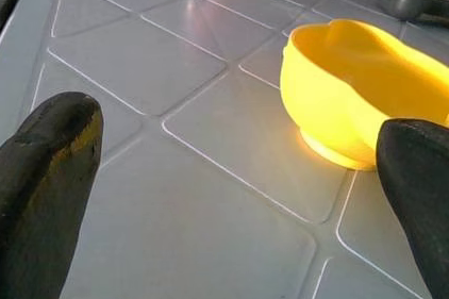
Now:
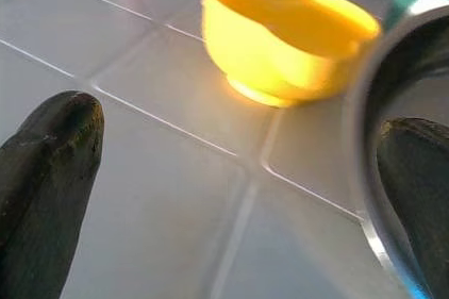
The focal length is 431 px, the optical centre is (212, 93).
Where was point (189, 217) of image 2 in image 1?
[254, 289]
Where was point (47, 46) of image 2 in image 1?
[120, 79]
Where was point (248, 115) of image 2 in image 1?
[320, 175]
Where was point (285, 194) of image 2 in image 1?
[360, 274]
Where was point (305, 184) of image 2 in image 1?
[383, 265]
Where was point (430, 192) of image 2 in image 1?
on the gripper
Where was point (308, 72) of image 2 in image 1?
hidden
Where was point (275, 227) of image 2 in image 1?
out of view
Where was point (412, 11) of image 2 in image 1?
out of view
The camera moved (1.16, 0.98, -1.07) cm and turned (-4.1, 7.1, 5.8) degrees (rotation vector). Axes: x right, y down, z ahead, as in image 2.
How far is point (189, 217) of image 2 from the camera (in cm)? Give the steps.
Same point in image 1: (254, 289)
Lens distortion: small
Corrected for the turn = (254, 289) rotated by (4.1, -7.1, -5.8) degrees = (217, 249)
Parallax in y = 249 - 217 = 32 px
Pixels from centre = 249 - 93 = 156 px
Depth = (focal length * move down - pixels from centre * move ahead) / parallax = (431 * 0.98 - 156 * (-1.07)) / 32 = (422.38 - (-166.92)) / 32 = 589.3 / 32 = 18.4 cm
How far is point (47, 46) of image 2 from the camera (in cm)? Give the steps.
Same point in image 1: (120, 79)
Lens distortion: small
Corrected for the turn = (120, 79) rotated by (4.1, -7.1, -5.8) degrees = (59, 60)
Parallax in y = 60 - 46 = 14 px
Pixels from centre = 60 - 93 = -33 px
Depth = (focal length * move down - pixels from centre * move ahead) / parallax = (431 * 0.98 - (-33) * (-1.07)) / 14 = (422.38 - 35.31) / 14 = 387.07 / 14 = 27.6 cm
